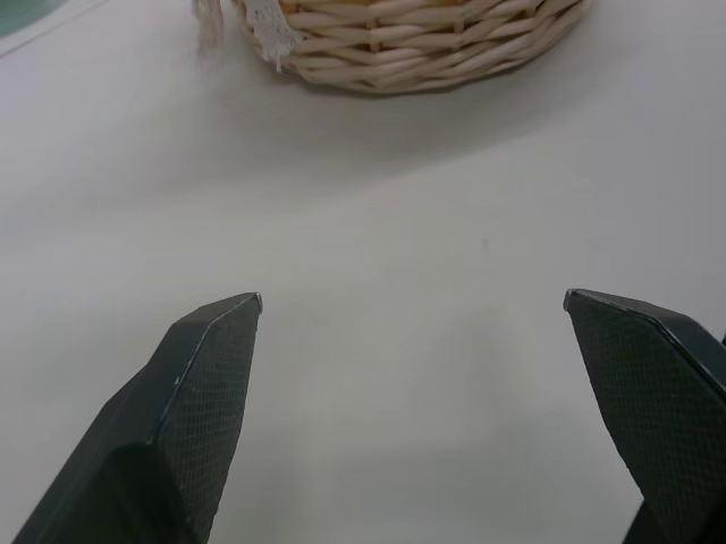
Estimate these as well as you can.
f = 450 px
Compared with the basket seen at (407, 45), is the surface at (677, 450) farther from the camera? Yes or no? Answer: No.
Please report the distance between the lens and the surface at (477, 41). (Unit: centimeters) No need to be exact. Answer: 18 centimeters.
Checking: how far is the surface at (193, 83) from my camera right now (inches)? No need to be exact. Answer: 10 inches.
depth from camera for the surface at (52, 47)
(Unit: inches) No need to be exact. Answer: 12 inches.
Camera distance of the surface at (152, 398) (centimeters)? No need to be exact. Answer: 6 centimeters.
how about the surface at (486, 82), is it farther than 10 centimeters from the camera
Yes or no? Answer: Yes.
